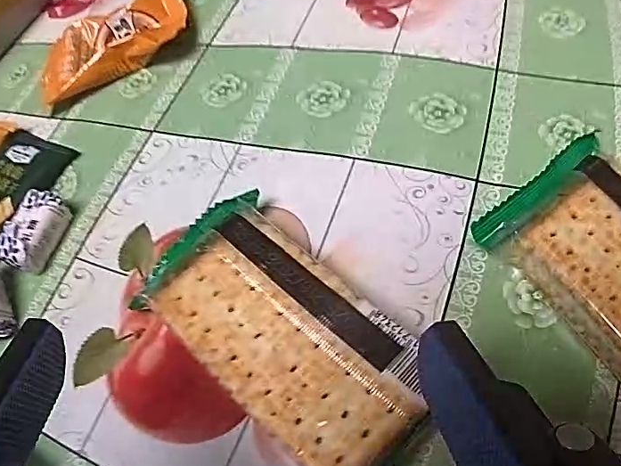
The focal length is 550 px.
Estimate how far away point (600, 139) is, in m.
0.172
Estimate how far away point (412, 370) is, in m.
0.131
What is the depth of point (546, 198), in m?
0.150
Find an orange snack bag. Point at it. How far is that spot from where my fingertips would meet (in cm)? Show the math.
Where the fingertips would meet: at (242, 331), depth ≈ 12.9 cm
Orange snack bag: at (97, 50), depth ≈ 27.9 cm
Forward = object depth - fingertip depth = 27.9 - 12.9 = 15.0 cm
Right of the fingertips ≈ -7.6 cm
Down from the fingertips ≈ -10.5 cm
Total distance = sqrt(forward^2 + right^2 + down^2) = sqrt(15.0^2 + (-7.6)^2 + (-10.5)^2) = 19.8 cm
